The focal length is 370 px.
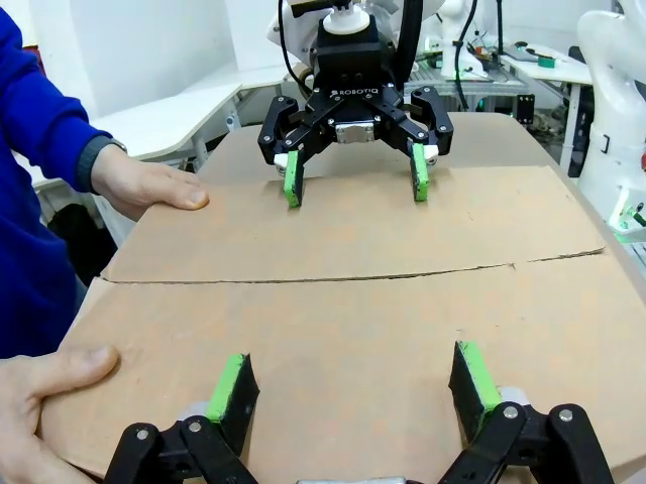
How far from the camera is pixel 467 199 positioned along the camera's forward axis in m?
0.24

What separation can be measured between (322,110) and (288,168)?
0.06m

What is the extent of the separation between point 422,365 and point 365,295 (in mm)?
49

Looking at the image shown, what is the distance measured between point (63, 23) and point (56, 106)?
1431mm

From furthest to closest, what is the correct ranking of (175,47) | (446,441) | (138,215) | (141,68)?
(175,47) > (141,68) > (138,215) > (446,441)

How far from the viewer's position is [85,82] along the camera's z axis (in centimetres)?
128.6

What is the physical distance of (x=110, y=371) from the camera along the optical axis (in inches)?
6.51

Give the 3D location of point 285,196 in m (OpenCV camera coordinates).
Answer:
(-0.029, -0.039, 0.279)

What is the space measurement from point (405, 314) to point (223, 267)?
0.373 ft

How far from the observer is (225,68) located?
2071 mm

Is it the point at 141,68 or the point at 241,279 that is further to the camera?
the point at 141,68

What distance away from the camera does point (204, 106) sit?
964 mm

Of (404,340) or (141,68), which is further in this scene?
(141,68)

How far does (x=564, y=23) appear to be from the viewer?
2.24 metres

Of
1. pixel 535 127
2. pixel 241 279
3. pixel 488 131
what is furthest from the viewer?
pixel 535 127

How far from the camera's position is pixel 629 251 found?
1.566 feet

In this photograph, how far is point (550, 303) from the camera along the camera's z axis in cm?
15.6

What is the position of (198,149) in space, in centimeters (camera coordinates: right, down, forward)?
(-35.0, -27.5, 96.6)

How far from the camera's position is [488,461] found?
0.07 m

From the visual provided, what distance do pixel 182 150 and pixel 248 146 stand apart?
40.0 cm

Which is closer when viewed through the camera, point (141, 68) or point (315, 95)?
point (315, 95)

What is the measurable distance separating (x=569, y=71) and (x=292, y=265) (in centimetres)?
174.4

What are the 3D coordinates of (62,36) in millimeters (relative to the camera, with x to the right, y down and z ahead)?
(-1164, -941, 1135)
